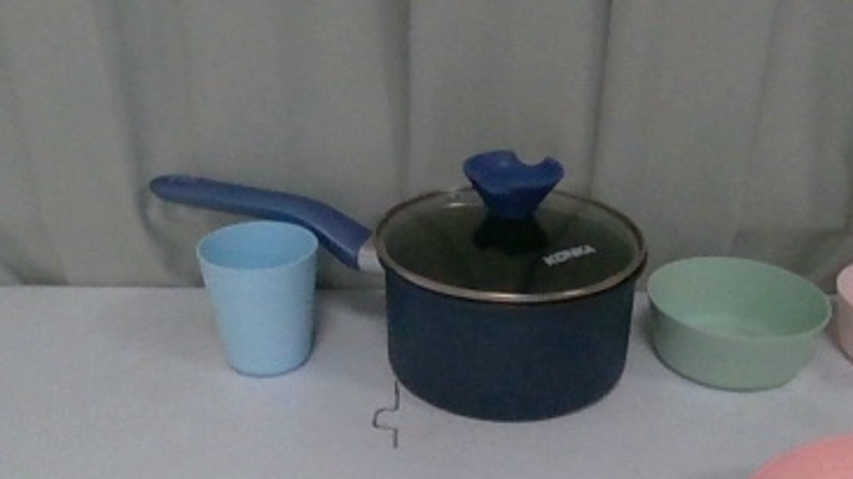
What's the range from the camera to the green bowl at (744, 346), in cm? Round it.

58cm

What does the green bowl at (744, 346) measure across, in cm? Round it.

11cm

